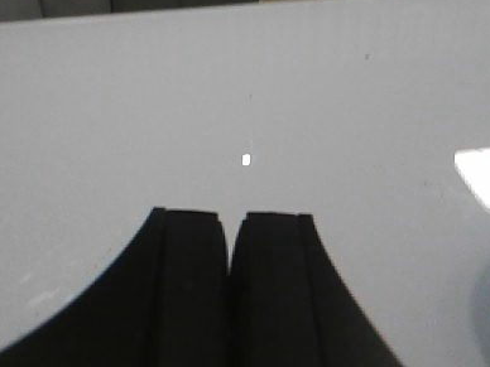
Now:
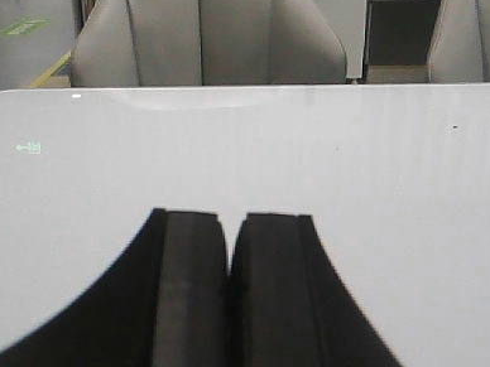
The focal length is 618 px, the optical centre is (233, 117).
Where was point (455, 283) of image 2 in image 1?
[361, 259]
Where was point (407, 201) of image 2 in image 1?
[318, 157]
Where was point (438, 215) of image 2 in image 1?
[348, 173]
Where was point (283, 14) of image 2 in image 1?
out of view
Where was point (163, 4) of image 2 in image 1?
out of view
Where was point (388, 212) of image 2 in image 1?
[300, 174]
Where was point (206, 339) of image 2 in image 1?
on the gripper
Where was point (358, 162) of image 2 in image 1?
[271, 109]
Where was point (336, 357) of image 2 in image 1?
on the gripper
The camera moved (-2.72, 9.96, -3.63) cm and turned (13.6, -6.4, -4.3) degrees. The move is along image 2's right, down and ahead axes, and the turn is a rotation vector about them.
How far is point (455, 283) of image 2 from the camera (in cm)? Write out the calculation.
Match in image 1: (361, 259)
Lens distortion: small
Corrected for the turn = (361, 259) rotated by (-13.6, 6.4, 4.3) degrees = (432, 447)
Disparity in y = 447 - 283 = 164 px
Pixels from centre = 447 - 117 = 330 px
Depth = (focal length × move down - pixels from centre × move ahead) / disparity = (618 × 9.96 - 330 × (-3.63)) / 164 = (6155.28 - (-1197.9)) / 164 = 7353.18 / 164 = 44.8 cm
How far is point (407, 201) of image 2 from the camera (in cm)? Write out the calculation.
Match in image 1: (318, 157)
Lens distortion: small
Corrected for the turn = (318, 157) rotated by (-13.6, 6.4, 4.3) degrees = (387, 322)
Disparity in y = 322 - 201 = 121 px
Pixels from centre = 322 - 117 = 205 px
Depth = (focal length × move down - pixels from centre × move ahead) / disparity = (618 × 9.96 - 205 × (-3.63)) / 121 = (6155.28 - (-744.15)) / 121 = 6899.43 / 121 = 57.0 cm
